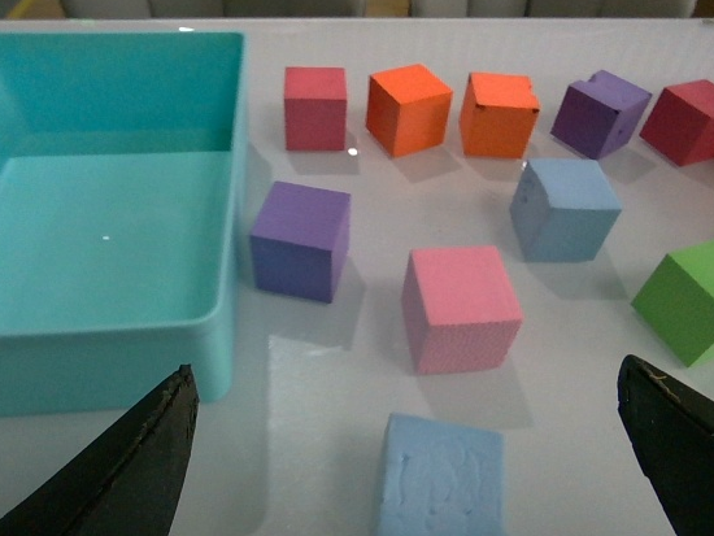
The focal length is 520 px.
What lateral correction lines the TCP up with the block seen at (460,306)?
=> right 6.1 cm
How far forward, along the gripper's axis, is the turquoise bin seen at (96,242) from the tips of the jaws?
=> 29.4 cm
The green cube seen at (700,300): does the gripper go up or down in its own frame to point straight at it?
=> down
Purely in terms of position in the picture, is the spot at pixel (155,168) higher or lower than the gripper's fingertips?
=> higher
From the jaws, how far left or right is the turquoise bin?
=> left 21.3 cm
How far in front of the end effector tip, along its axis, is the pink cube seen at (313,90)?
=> 41.5 cm
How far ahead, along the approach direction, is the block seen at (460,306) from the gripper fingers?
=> 17.9 cm
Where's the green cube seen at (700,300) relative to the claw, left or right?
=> right
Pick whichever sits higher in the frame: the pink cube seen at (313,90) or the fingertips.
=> the pink cube seen at (313,90)
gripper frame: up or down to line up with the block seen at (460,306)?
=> down
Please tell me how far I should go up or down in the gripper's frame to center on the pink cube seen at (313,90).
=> down 4.0 cm
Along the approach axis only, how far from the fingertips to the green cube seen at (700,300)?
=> 20.0 cm
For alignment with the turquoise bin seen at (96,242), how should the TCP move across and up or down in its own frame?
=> left 21.3 cm, down 13.4 cm
